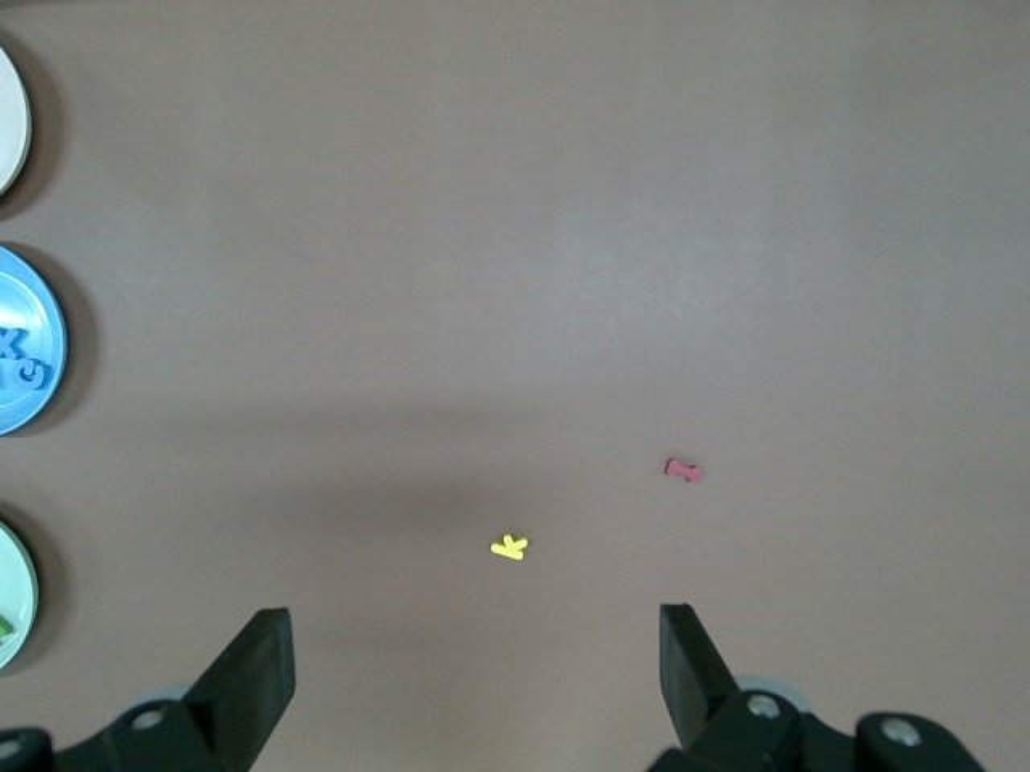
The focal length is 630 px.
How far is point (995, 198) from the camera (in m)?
0.581
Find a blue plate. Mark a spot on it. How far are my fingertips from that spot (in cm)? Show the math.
Where the fingertips would meet: at (478, 615), depth ≈ 16.4 cm
Blue plate: at (34, 338), depth ≈ 61.6 cm
Ahead = object depth − fingertip depth = 61.6 − 16.4 = 45.2 cm
Right of the fingertips ≈ -47.3 cm
Down from the fingertips ≈ -11.0 cm
Straight-line distance = √(ahead² + right² + down²) = √(45.2² + (-47.3)² + (-11.0)²) = 66.3 cm
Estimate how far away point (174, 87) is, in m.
0.600
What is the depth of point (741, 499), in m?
0.617
